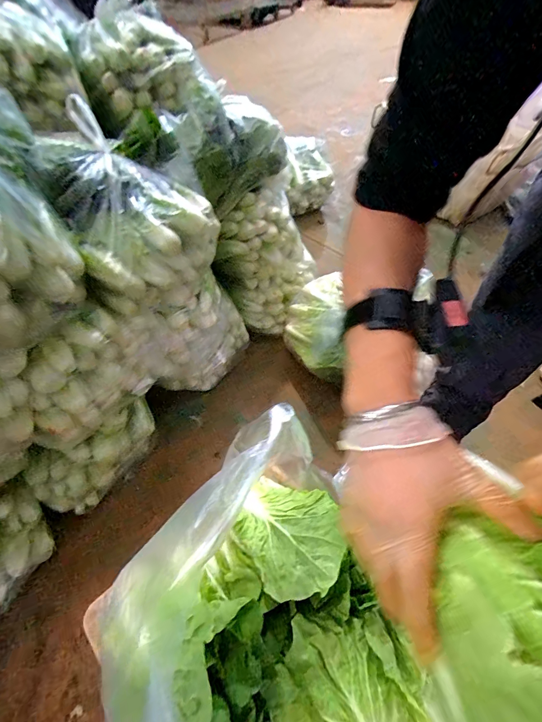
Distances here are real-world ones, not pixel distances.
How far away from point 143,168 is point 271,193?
0.438 metres

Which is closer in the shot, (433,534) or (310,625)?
(433,534)

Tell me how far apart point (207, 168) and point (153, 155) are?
14.3 centimetres

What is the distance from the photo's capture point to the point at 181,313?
77.0cm

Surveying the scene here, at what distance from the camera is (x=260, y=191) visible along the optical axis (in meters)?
0.966

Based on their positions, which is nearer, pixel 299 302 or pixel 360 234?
pixel 360 234

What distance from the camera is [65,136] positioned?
2.144 feet

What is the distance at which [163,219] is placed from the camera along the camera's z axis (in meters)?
0.629

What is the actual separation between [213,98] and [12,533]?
1057 mm

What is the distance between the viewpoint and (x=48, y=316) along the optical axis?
54.8 cm

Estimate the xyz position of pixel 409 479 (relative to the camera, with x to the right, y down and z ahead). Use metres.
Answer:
(0.089, 0.076, 0.216)

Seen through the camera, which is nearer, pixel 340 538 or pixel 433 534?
pixel 433 534

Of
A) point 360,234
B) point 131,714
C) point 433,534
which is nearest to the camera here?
point 433,534

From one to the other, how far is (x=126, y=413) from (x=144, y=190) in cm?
47.7

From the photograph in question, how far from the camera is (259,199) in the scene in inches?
38.36

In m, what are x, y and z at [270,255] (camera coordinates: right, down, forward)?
(-0.001, -0.313, 1.001)

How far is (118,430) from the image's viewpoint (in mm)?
775

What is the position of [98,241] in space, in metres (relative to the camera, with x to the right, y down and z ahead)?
(-0.309, -0.214, 0.604)

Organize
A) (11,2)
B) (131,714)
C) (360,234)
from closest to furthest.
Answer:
(360,234) < (131,714) < (11,2)

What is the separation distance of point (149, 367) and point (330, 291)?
531mm

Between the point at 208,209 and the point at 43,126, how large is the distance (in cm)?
39.7

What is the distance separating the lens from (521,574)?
0.600 ft

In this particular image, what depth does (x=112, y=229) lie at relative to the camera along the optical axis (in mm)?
612
